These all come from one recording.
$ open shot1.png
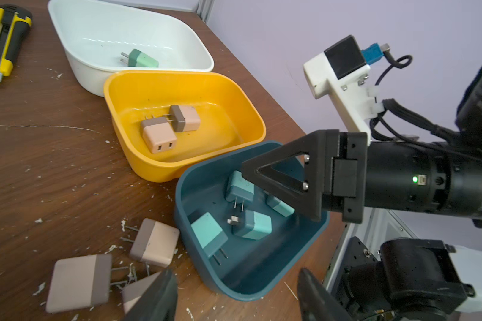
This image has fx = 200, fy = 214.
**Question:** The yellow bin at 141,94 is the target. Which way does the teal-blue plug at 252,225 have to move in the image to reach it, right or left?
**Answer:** left

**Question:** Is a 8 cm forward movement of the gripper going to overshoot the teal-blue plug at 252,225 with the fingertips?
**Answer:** no

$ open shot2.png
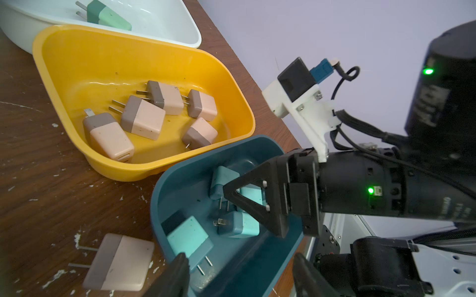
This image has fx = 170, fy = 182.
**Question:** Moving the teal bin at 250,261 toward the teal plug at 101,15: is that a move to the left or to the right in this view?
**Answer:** left

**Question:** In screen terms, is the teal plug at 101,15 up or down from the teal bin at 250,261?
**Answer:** up

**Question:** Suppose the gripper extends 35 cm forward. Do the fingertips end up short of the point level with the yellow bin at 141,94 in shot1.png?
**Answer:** no

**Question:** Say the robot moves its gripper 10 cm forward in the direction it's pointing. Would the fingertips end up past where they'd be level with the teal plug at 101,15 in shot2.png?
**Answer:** no

